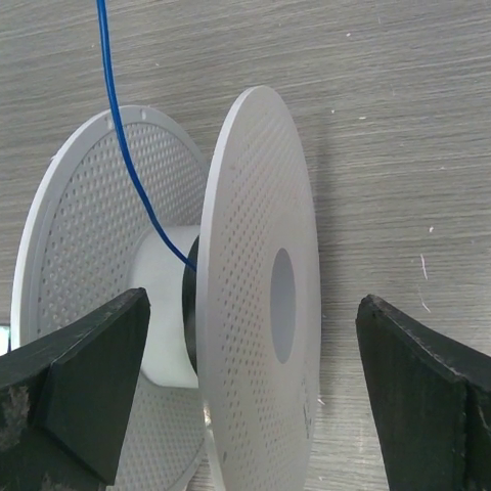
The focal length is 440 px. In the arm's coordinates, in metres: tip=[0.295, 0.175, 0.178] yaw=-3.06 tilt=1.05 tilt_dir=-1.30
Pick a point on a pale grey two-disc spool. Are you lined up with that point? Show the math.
Pale grey two-disc spool: at (85, 229)
Spot straight below the gripper: (250, 304)
Offset right in the image ≈ -0.063 m
Offset up in the image ≈ 0.028 m
Image right, in the arm's axes = (cos(yaw), sin(yaw)) = (cos(-3.06), sin(-3.06)) = (-0.997, -0.082)
Image up, in the arm's axes = (-sin(yaw), cos(yaw)) = (0.082, -0.997)
Move = offset right * image right + offset up * image up = -0.063 * (-0.997, -0.082) + 0.028 * (0.082, -0.997) = (0.065, -0.023) m
New position = tip + move = (0.295, 0.175) + (0.065, -0.023) = (0.360, 0.152) m
Distance to move = sqrt(0.065^2 + (-0.023)^2) = 0.069 m
Lined up (within 0.02 m)? 0.069 >= 0.02, so no
